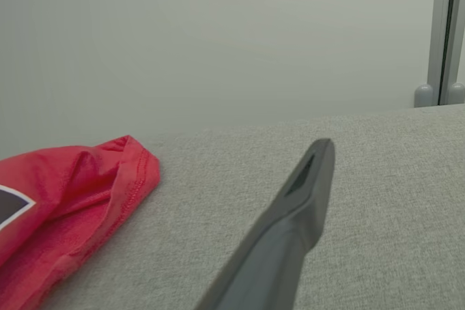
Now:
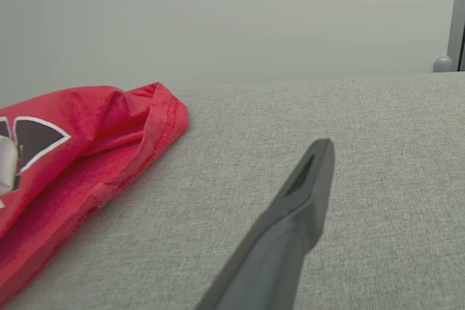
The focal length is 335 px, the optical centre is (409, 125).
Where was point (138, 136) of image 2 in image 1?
[106, 196]
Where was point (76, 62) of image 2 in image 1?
[50, 104]
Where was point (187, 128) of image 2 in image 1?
[158, 183]
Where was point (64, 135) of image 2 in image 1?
[29, 201]
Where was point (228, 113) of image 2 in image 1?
[201, 164]
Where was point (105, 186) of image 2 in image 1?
[69, 257]
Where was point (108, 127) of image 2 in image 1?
[75, 188]
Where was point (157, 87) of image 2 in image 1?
[128, 141]
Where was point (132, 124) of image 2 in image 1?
[100, 183]
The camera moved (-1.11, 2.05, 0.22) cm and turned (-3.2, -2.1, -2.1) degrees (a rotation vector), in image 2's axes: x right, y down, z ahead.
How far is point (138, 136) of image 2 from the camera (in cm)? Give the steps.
Same point in image 1: (106, 196)
Lens distortion: too large to triangulate
Estimated depth: about 23.4 cm
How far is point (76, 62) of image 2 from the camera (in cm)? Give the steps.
Same point in image 1: (50, 104)
Lens distortion: too large to triangulate
Estimated depth: about 56.6 cm
